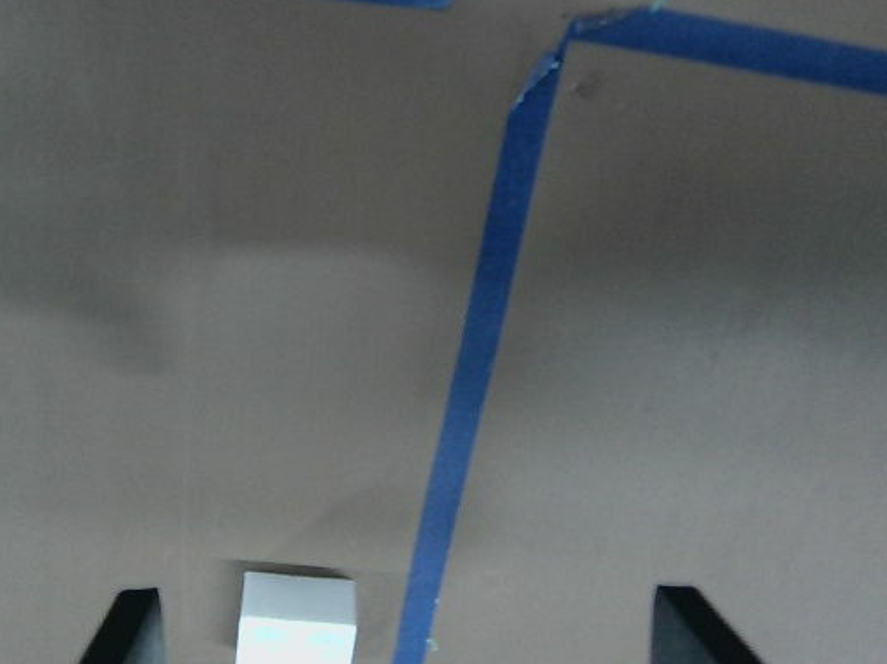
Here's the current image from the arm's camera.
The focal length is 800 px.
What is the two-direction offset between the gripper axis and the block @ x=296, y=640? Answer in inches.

1.1 in left, 1.6 in down.

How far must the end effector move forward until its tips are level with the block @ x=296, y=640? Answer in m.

0.060 m.

